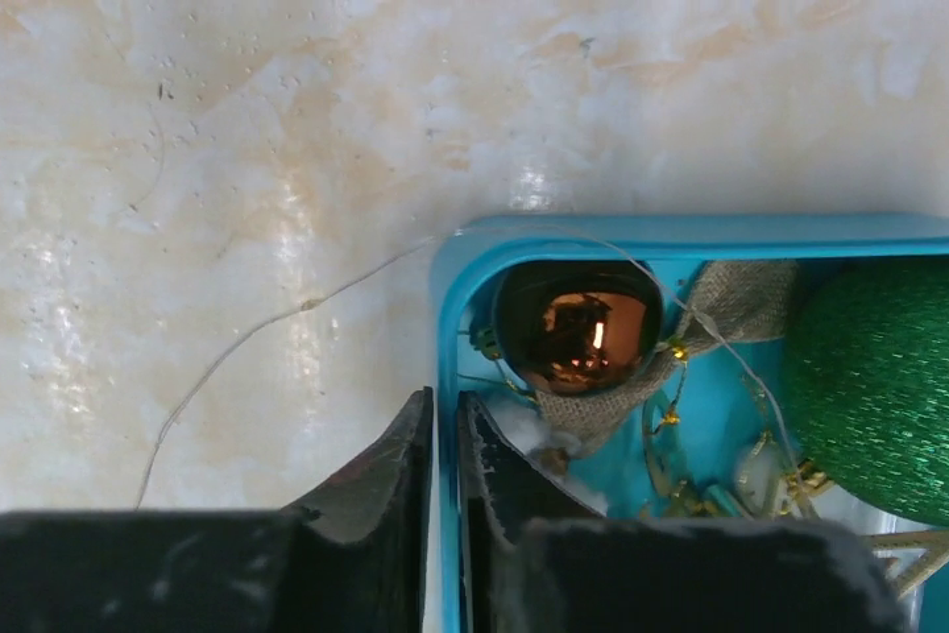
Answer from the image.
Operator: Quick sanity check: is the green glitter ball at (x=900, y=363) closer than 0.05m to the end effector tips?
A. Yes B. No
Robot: B.
